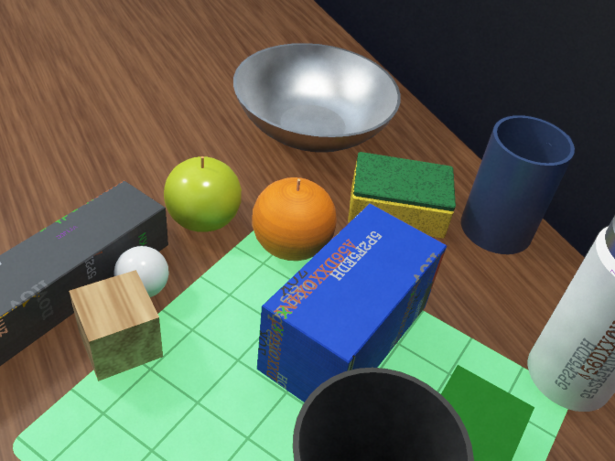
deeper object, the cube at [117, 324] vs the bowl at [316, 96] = bowl
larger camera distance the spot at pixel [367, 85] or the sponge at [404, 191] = spot at pixel [367, 85]
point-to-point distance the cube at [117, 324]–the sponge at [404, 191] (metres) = 0.259
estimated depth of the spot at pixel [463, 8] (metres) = 1.044
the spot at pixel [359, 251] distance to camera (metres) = 0.450
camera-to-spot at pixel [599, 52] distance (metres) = 0.841
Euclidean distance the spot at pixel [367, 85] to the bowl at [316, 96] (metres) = 0.056
